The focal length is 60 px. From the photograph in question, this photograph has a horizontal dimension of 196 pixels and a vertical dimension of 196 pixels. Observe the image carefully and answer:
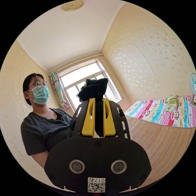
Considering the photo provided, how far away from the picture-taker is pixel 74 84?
210.8cm

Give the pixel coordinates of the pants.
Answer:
(94, 89)

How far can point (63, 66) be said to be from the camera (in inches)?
69.42

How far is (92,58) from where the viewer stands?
2068 millimetres

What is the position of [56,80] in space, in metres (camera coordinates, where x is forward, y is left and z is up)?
(1.652, 1.493, 0.686)

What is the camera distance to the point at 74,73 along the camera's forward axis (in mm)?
2168

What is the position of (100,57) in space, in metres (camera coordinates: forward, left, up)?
(2.153, -0.097, 1.895)

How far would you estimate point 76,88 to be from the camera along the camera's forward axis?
2135mm

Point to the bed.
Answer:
(167, 143)

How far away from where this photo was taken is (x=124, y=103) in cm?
212.2

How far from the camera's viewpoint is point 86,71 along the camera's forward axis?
7.436 feet

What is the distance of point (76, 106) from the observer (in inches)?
81.03
